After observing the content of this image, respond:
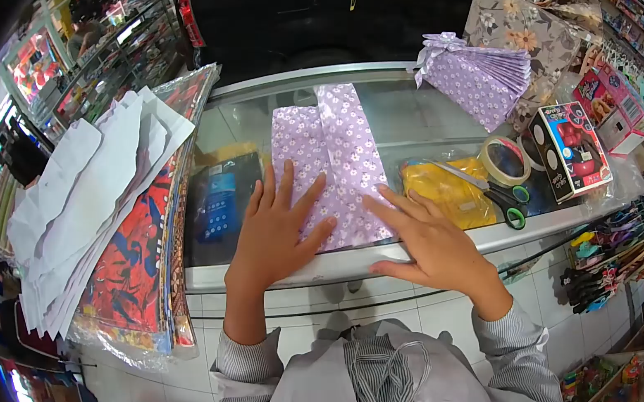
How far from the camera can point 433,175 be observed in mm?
499

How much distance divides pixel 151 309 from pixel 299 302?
3.507 ft

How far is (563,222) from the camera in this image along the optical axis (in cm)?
25.7

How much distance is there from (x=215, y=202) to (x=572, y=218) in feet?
2.157

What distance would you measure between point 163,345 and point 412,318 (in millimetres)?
1224

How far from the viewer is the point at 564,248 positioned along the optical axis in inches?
46.04

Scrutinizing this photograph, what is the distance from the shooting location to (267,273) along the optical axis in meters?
0.251

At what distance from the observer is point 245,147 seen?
584mm

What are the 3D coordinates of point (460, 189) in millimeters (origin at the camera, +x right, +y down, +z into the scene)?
(285, -27, 472)

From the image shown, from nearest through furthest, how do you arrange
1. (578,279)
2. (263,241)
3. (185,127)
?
1. (263,241)
2. (185,127)
3. (578,279)

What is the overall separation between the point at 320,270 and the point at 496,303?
0.211 meters

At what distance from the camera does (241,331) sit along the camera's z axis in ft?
0.829

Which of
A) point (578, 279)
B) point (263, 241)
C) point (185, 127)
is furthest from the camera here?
point (578, 279)

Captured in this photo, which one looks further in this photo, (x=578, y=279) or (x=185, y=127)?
(x=578, y=279)

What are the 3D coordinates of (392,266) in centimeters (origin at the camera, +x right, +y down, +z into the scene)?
(7.2, 6.8, 25.1)

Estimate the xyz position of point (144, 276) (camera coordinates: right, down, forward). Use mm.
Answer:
(-236, 94, 262)

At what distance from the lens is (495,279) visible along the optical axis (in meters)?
0.227

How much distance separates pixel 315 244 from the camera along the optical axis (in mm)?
275

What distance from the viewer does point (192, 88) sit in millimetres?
418

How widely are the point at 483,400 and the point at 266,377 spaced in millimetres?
272

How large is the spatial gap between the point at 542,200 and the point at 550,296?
1319 millimetres

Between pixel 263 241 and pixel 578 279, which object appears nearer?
pixel 263 241
